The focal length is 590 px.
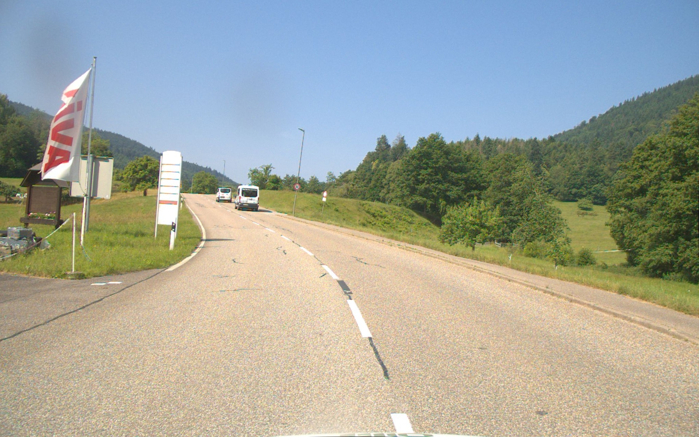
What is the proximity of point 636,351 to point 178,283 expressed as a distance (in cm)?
888

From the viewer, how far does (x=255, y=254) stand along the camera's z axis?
19194 mm

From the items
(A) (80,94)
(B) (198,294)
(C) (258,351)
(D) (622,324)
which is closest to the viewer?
(C) (258,351)

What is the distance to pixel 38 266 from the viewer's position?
13.4 metres

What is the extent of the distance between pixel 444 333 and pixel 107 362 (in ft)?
13.4

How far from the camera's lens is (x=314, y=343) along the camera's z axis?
6.99 meters

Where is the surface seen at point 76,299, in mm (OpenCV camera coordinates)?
(-4688, 1348, 9892)

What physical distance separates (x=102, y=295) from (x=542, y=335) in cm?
745

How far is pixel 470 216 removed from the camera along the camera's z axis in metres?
48.7

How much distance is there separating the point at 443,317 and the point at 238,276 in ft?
20.9

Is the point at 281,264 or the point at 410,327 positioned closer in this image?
the point at 410,327

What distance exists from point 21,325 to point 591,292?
9711mm

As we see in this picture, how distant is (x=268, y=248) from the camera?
2146cm

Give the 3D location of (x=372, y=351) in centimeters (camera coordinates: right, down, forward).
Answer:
(20, 148, 669)

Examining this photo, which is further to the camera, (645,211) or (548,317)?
(645,211)

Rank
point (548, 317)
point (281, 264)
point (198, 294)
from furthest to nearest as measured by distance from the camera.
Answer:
1. point (281, 264)
2. point (198, 294)
3. point (548, 317)

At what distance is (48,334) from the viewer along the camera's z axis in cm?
715

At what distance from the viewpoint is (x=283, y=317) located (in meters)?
8.60

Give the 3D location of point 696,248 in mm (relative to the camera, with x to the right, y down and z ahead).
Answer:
(27636, 2561, 47541)

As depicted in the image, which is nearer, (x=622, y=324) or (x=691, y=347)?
(x=691, y=347)

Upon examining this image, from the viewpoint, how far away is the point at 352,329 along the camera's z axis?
782 cm

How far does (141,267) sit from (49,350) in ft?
27.8

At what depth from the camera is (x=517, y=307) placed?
9807mm
